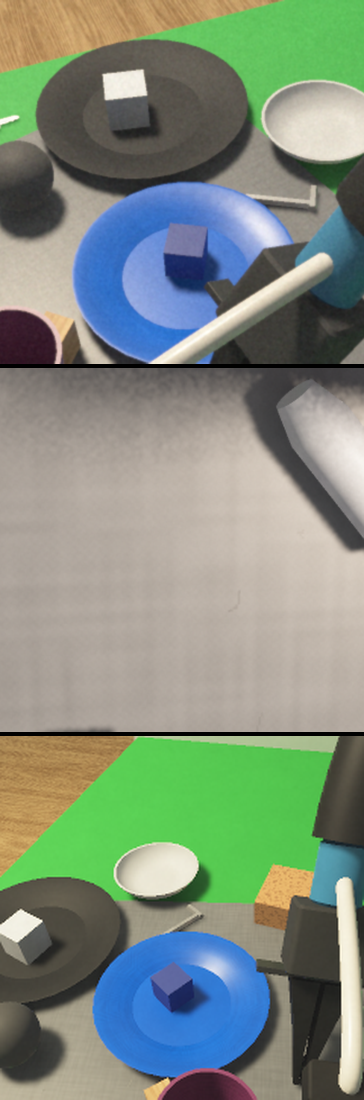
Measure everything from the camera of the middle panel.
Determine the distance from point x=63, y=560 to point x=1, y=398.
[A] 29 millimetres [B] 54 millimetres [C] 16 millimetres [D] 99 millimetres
A
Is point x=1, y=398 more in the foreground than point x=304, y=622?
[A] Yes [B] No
A
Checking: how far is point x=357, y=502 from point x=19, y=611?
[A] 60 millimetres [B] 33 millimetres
A
